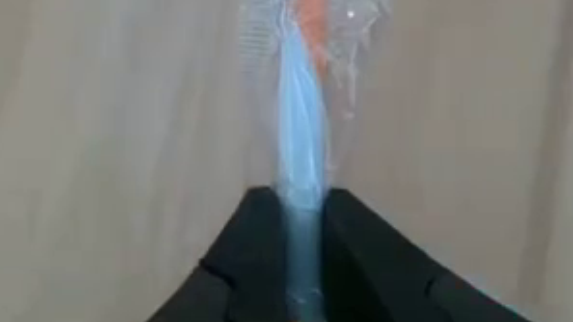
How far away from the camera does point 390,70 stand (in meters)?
0.163

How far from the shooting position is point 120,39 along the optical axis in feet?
0.538

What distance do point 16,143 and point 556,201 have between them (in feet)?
0.452

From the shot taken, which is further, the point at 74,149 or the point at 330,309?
the point at 74,149

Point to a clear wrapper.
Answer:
(311, 10)

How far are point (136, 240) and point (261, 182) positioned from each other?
0.114ft

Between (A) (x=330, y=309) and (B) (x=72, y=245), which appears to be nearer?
(A) (x=330, y=309)

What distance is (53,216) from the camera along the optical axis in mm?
158

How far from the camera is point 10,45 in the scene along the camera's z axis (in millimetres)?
164

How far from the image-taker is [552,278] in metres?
0.156

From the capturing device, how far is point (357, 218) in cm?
9.4

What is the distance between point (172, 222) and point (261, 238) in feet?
0.253

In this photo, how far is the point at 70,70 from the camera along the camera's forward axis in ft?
0.535

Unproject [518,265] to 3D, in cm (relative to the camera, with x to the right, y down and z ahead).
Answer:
(5.5, 2.5, 15.7)

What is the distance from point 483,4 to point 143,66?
0.091 meters

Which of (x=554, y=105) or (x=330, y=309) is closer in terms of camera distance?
(x=330, y=309)

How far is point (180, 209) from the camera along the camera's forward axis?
0.159 m

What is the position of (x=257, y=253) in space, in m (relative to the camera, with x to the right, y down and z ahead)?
(-0.004, 0.012, 0.081)
